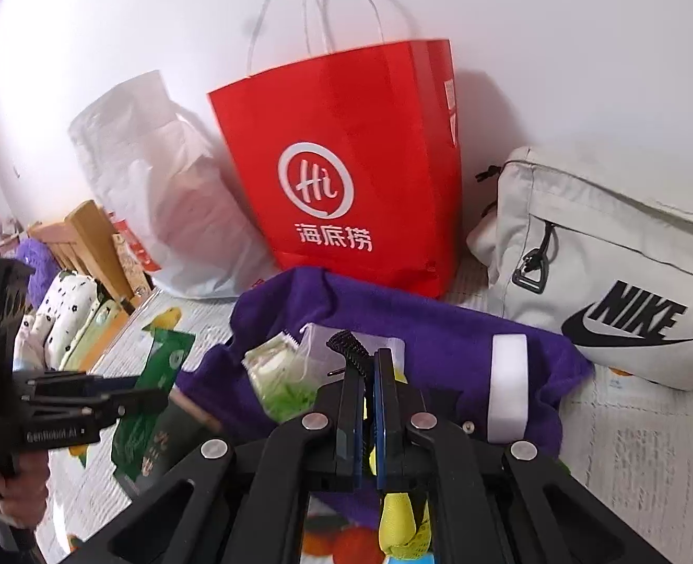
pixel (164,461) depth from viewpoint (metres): 0.212
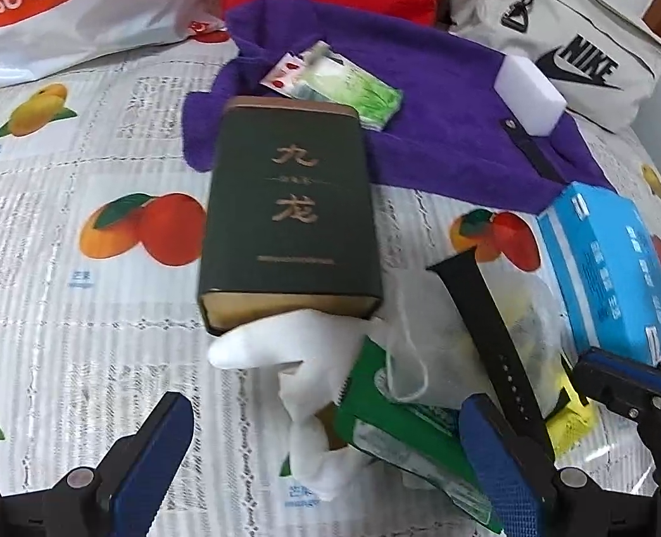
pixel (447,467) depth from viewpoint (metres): 0.162
